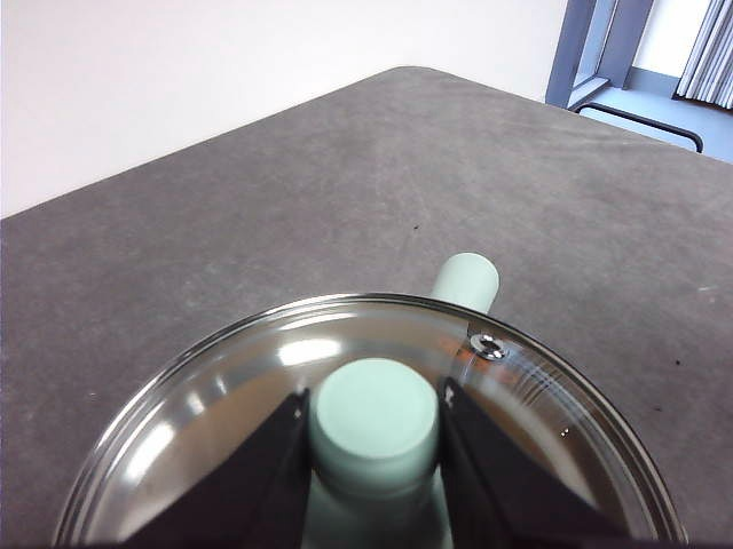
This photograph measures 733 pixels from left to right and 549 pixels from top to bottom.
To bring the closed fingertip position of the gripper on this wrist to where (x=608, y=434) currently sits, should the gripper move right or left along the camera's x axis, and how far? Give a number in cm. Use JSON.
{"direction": "right", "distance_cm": 6.5}

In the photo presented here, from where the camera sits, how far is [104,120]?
0.519 meters

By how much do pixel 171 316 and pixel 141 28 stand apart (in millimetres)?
299

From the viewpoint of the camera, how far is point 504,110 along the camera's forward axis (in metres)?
0.727

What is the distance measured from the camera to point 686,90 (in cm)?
276.6

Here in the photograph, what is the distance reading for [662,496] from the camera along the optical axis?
0.133 metres

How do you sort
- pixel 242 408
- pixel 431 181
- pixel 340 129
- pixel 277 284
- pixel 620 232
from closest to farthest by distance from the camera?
pixel 242 408 → pixel 277 284 → pixel 620 232 → pixel 431 181 → pixel 340 129

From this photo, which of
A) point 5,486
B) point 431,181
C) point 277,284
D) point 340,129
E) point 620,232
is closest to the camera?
point 5,486

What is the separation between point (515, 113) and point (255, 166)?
36.9 centimetres

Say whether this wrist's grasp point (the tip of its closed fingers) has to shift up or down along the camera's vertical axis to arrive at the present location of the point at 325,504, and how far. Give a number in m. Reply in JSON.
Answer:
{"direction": "down", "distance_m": 0.021}

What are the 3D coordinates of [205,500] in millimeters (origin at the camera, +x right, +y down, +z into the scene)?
(-25, 33, 76)

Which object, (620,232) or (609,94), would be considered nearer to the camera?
(620,232)

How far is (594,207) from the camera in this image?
0.547 meters

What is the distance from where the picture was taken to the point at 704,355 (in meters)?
0.397

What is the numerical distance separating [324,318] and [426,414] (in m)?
0.078

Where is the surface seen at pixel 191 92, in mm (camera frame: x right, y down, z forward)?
(-203, -203, 579)

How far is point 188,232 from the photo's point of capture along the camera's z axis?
0.479 metres

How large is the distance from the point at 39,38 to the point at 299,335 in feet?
1.430

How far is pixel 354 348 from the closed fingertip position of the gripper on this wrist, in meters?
0.042

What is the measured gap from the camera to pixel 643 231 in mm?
518

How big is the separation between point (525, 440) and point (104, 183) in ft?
1.710

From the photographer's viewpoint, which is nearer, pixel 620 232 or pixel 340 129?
pixel 620 232

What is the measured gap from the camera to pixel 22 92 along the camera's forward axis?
1.480 feet

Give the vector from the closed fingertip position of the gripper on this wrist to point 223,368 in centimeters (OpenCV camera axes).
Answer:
(-4.7, 0.3, 3.1)

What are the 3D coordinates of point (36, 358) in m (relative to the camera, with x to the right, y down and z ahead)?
(-0.235, 0.058, 0.362)

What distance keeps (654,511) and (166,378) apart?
5.43 inches
